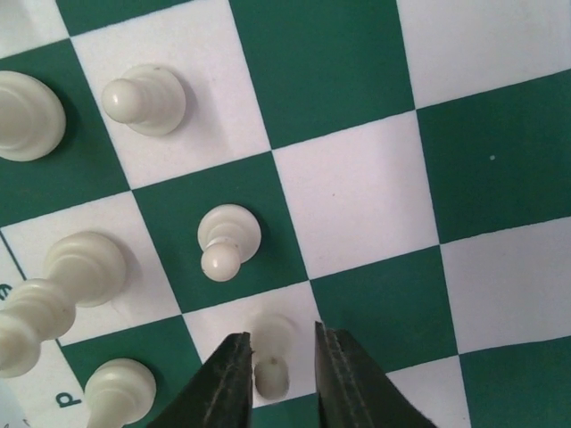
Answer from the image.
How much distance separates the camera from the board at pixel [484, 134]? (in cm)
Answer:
It's roughly 9.6 cm from the lens.
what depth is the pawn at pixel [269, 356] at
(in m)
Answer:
It's 0.096 m away.
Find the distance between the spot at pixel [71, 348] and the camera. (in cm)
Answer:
It's about 10.8 cm away.
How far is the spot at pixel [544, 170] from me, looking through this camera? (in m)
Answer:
Depth: 0.099 m.
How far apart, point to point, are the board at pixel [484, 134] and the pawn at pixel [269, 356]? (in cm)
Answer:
It's about 7.8 cm.
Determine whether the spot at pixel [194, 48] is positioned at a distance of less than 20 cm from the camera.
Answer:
Yes.
